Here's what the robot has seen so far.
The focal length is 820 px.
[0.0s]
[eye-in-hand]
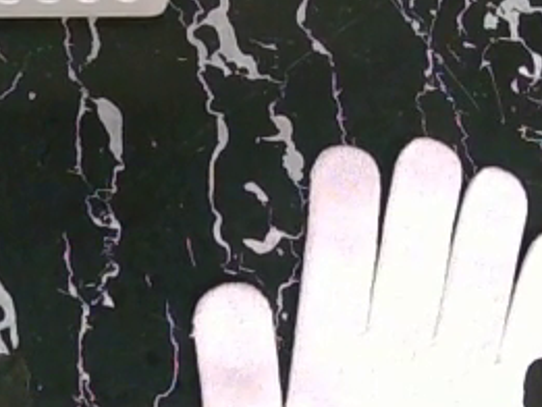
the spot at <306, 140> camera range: 34.0 centimetres
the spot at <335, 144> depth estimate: 34.1 centimetres
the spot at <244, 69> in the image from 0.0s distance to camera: 34.4 centimetres
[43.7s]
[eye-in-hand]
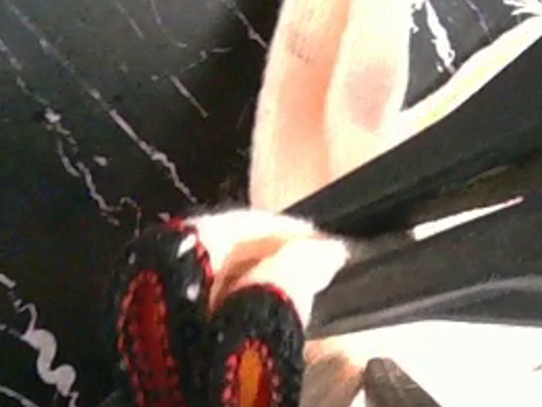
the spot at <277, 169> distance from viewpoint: 16.5 centimetres
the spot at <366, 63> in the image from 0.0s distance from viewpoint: 35.1 centimetres
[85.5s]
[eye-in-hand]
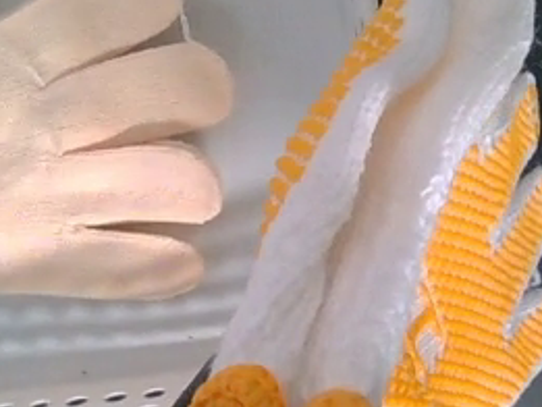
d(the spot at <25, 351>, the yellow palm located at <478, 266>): 22.0 centimetres
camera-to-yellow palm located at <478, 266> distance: 16.4 centimetres
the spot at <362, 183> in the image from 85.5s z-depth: 11.6 centimetres
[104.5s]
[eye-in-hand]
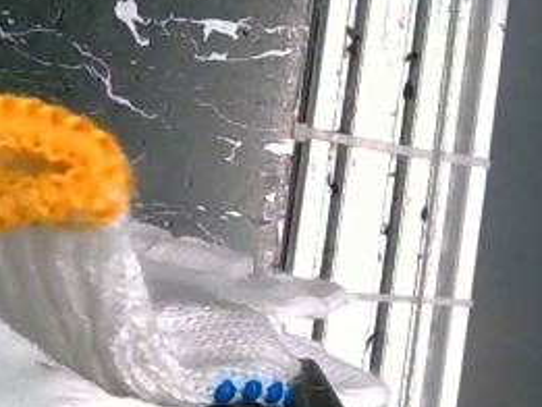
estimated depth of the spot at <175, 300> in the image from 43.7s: 9.3 centimetres
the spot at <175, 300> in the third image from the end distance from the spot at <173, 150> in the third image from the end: 7.3 centimetres
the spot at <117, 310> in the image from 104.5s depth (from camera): 10.2 centimetres
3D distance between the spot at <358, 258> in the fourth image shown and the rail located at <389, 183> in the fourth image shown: 3.7 centimetres
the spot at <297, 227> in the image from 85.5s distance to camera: 10.7 centimetres
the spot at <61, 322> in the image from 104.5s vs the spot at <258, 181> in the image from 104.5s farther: the spot at <258, 181> in the image from 104.5s
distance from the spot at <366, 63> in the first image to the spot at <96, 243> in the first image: 13.6 centimetres
